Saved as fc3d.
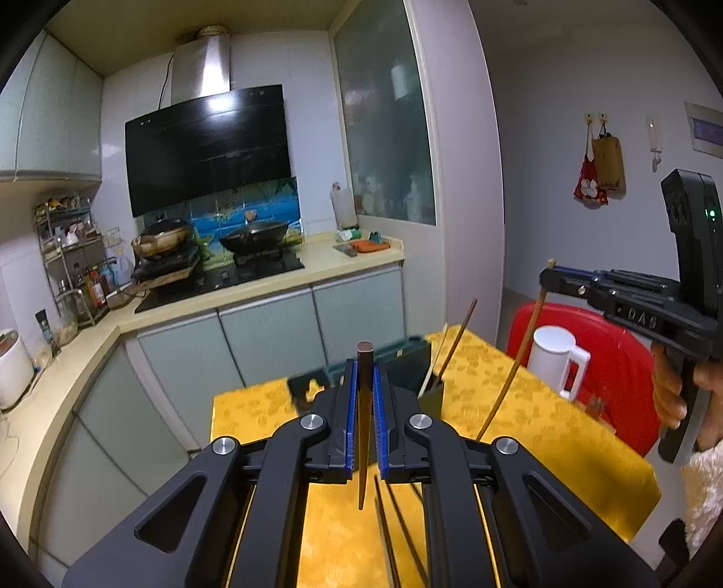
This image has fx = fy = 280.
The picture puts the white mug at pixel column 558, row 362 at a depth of 59.5 cm.
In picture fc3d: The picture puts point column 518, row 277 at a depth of 214.0 cm.
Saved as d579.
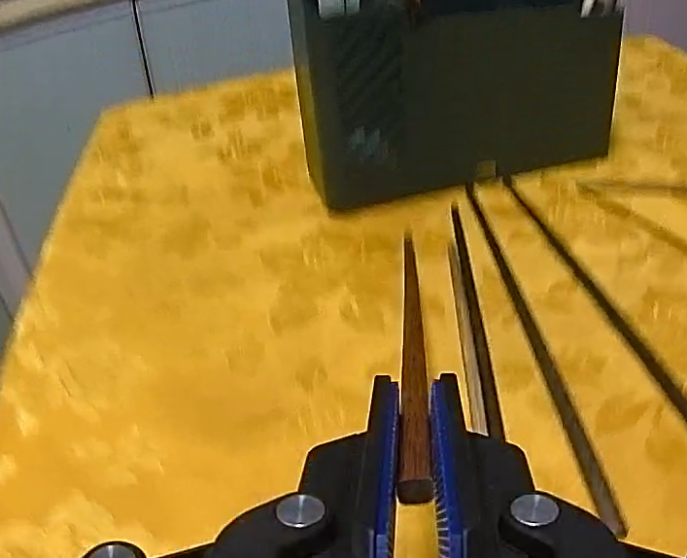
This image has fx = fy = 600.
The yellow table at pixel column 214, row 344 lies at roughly 29.0 cm from the camera.
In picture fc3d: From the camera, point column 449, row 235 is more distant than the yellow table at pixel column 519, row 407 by 42.2 cm.
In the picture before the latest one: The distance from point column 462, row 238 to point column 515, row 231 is 153.9 cm.
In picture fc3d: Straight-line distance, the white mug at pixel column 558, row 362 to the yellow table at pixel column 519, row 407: 28.2 cm.
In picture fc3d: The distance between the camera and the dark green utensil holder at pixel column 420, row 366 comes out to 40.4 cm.
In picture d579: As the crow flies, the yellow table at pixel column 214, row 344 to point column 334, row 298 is 6.6 cm.
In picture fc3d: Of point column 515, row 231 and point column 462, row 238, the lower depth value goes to point column 462, row 238.
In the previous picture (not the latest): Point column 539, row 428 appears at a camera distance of 37.6 cm.
